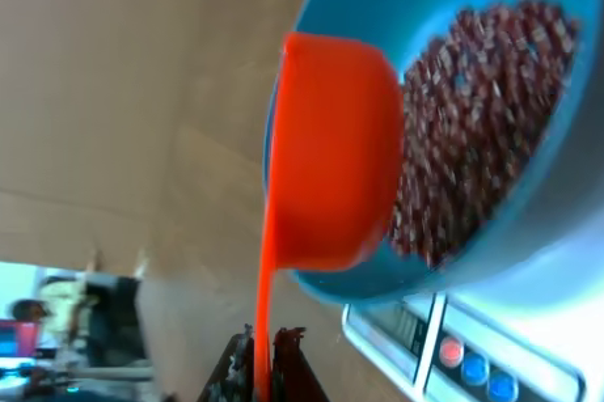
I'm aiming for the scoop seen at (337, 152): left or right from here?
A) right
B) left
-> A)
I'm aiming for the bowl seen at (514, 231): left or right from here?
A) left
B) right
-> B)
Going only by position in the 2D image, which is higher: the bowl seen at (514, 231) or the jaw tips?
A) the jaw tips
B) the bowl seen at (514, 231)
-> B)
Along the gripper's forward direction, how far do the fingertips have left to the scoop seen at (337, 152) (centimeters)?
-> 1.5 cm
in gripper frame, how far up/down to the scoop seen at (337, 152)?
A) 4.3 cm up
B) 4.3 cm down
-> A)
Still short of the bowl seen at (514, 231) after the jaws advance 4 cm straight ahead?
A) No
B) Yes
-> A)
